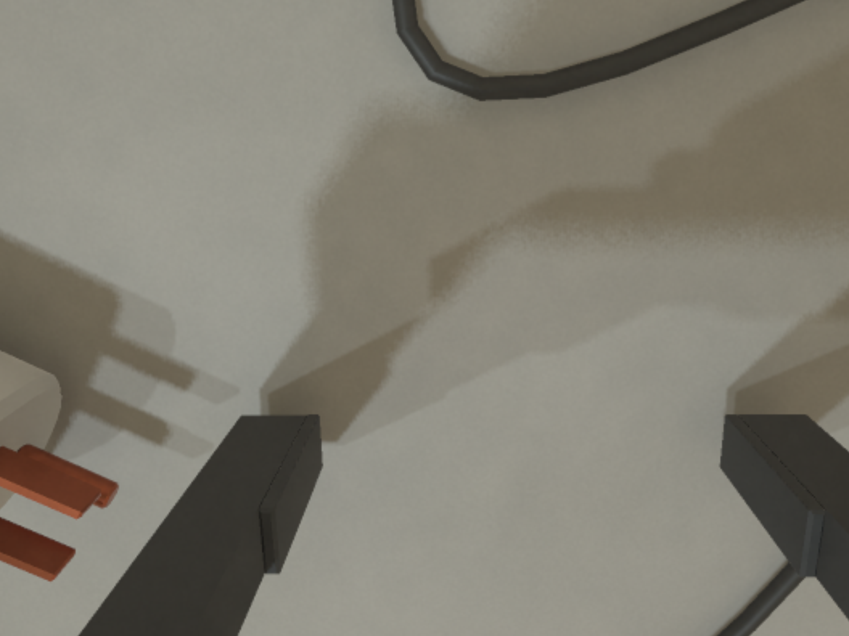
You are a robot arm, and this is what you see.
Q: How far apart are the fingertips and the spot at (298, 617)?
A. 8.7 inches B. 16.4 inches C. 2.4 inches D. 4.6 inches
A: C
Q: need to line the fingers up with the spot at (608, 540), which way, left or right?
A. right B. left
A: A
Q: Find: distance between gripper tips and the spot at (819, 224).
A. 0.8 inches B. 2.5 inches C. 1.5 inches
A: B
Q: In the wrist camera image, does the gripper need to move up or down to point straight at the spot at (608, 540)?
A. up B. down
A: B
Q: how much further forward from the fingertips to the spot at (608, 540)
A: 0.2 inches.
